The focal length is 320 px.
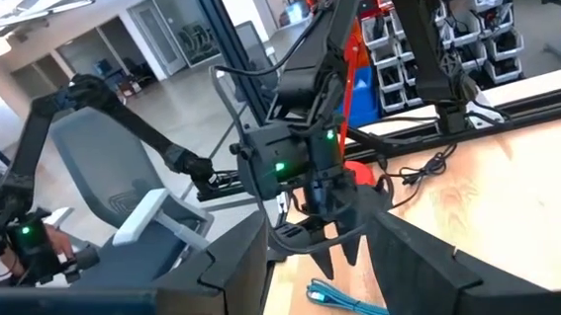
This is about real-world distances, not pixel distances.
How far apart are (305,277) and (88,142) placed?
4.140 feet

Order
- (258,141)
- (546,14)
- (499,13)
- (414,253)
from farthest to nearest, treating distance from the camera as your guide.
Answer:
(546,14)
(499,13)
(258,141)
(414,253)

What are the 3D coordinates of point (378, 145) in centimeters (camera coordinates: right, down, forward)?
(21.0, -2.5, 68.3)

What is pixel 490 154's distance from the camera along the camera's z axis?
22.85 inches

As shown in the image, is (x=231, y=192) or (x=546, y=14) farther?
(x=546, y=14)

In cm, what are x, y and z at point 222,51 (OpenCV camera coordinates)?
(-11.2, -20.3, 62.3)

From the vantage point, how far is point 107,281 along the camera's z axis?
1.269 meters

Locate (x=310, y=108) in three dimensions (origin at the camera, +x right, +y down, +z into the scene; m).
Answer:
(0.034, -0.057, 0.371)

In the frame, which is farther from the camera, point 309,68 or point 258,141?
point 309,68

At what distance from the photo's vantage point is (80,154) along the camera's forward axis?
1405 mm

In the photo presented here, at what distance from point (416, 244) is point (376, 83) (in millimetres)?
2391

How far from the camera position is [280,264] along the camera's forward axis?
22.44 inches

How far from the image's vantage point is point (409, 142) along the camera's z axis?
0.669 m

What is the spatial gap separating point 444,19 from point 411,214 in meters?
1.949

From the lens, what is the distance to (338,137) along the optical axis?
1.364ft

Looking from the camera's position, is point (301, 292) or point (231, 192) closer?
point (301, 292)

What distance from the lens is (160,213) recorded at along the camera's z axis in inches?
46.39

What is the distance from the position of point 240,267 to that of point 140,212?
1154 mm

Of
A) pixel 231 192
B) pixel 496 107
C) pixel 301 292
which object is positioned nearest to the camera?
pixel 301 292

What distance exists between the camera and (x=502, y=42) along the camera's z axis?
1992mm

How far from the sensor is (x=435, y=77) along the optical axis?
56.6 centimetres

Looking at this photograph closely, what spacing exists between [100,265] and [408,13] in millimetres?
1513

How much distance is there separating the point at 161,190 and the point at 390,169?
861 millimetres
